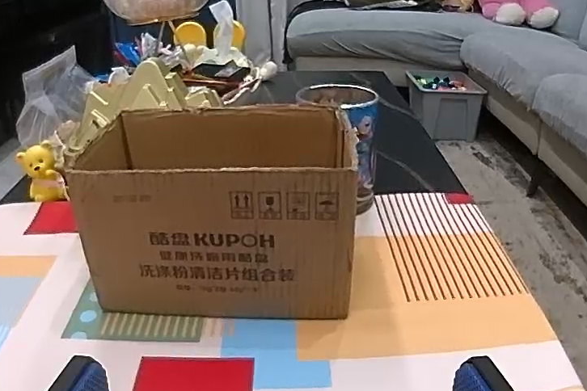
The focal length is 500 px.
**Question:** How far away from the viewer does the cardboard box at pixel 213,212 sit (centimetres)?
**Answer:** 39.1

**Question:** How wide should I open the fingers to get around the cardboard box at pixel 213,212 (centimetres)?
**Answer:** 23.2

